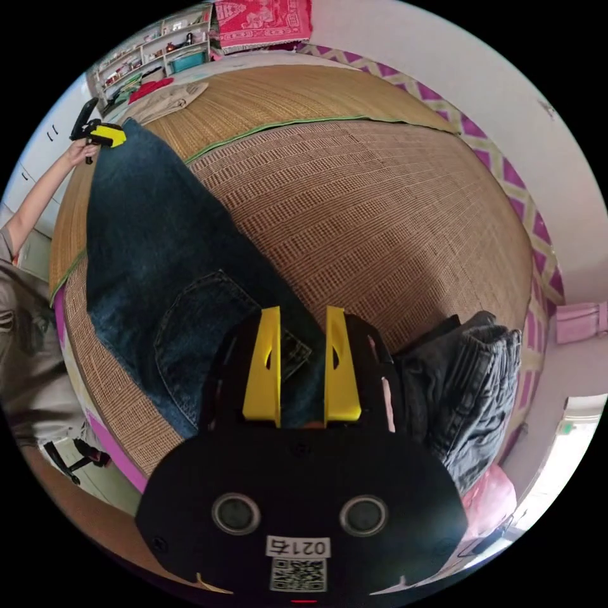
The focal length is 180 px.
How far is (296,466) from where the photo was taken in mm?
39

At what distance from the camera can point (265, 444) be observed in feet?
0.15

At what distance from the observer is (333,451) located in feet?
0.14

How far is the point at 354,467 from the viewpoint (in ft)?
0.13

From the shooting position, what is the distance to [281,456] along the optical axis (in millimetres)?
42

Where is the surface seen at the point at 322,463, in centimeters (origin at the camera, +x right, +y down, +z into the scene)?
(0.4, 4.4, 4.0)

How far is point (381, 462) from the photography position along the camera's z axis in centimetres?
3.9

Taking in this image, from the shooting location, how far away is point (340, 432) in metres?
0.05

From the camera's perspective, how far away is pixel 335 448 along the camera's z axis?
0.04 m

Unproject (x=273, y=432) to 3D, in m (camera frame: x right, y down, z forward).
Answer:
(-0.011, 0.039, 0.048)

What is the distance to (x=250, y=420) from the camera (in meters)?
0.06

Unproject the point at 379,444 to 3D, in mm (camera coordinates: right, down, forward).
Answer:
(23, 42, 44)
